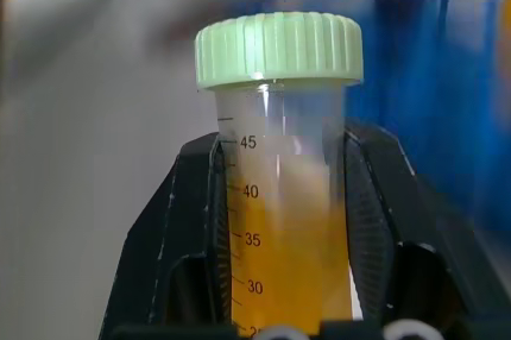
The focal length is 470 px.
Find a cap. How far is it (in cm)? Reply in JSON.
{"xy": [278, 45], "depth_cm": 8.3}
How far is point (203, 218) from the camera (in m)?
0.071
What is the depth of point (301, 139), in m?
0.088
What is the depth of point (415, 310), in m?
0.067
